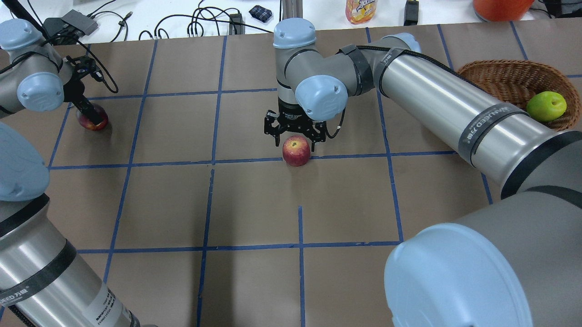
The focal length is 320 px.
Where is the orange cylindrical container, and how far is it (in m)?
(495, 11), 1.100 m
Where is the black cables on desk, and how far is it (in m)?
(93, 13), 1.277 m
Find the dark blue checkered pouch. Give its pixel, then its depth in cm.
(262, 14), 121.1 cm
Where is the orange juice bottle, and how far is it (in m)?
(357, 11), 1.148 m
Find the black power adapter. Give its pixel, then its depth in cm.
(411, 10), 116.2 cm
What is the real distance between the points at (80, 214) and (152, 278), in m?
0.283
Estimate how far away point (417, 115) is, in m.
0.441
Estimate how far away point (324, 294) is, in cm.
73.6
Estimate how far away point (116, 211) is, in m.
0.852
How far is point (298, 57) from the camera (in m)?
0.539
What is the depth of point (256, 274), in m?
0.765
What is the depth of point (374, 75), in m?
0.521
